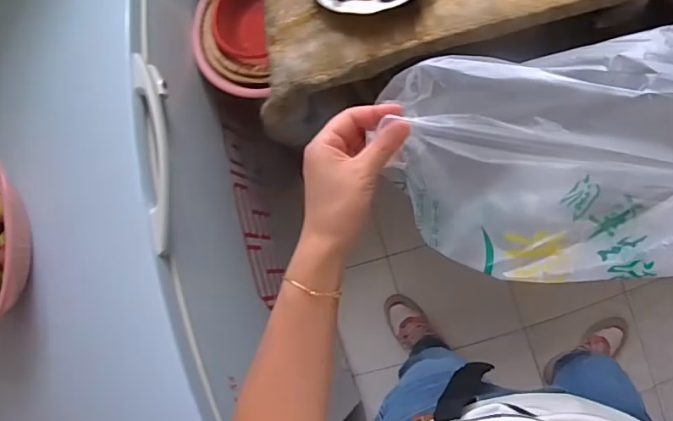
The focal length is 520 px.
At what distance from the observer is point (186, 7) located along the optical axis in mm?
1035

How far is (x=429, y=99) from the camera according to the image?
0.447 meters

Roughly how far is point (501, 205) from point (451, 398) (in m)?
0.205

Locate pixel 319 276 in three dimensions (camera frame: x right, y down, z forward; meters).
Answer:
(-0.015, 0.054, 0.426)

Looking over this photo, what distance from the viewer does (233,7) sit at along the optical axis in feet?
3.383

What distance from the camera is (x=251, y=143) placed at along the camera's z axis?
3.846ft

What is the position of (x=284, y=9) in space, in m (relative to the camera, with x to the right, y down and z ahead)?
(-0.090, -0.291, 0.739)

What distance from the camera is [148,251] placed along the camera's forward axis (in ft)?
2.406

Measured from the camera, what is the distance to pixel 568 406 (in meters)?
0.439

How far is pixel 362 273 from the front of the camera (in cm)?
146.3

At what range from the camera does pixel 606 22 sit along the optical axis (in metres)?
0.876

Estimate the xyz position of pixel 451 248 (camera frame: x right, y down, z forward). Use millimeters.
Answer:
(98, 33, 440)

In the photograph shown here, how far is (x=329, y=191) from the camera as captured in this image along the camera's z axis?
1.406 feet
